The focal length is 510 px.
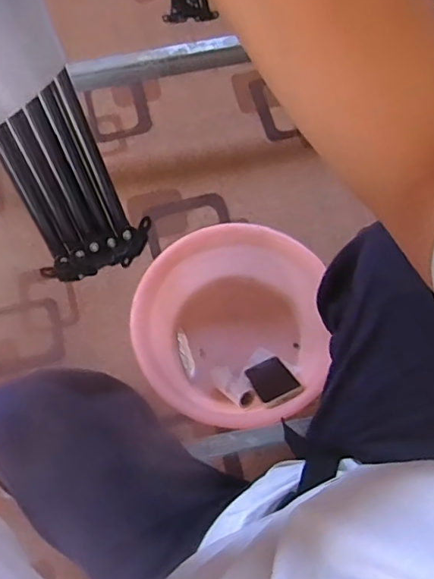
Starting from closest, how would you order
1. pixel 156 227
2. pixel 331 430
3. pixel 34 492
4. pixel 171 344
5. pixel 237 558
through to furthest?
pixel 237 558
pixel 34 492
pixel 331 430
pixel 171 344
pixel 156 227

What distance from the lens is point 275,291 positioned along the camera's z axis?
1010 mm

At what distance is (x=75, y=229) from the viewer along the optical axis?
11.96 inches

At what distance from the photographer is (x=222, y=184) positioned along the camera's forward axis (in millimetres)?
1150

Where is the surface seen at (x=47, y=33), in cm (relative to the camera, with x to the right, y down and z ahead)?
(-8.3, -12.5, 25.4)

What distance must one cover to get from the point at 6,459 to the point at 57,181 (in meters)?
0.31

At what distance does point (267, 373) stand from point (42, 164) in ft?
2.29

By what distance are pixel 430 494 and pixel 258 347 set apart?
0.76 m

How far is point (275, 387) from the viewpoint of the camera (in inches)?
34.44

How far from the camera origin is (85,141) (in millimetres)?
289

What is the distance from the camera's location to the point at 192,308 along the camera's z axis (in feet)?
3.29

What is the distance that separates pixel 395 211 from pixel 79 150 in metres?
0.17

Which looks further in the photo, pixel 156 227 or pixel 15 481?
pixel 156 227

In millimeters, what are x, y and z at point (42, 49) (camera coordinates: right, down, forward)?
(-86, -118, 255)

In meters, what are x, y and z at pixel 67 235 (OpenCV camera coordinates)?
(-0.090, -0.032, 0.305)

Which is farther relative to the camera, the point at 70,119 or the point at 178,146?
the point at 178,146

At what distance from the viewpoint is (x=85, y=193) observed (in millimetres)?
300

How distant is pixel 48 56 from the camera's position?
0.26 metres

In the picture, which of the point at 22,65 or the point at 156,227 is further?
the point at 156,227

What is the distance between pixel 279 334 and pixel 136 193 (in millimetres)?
458

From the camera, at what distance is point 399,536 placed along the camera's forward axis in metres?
0.22

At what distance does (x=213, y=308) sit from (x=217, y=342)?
2.68 inches

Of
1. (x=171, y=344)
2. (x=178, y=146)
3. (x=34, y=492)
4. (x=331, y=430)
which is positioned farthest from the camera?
(x=178, y=146)
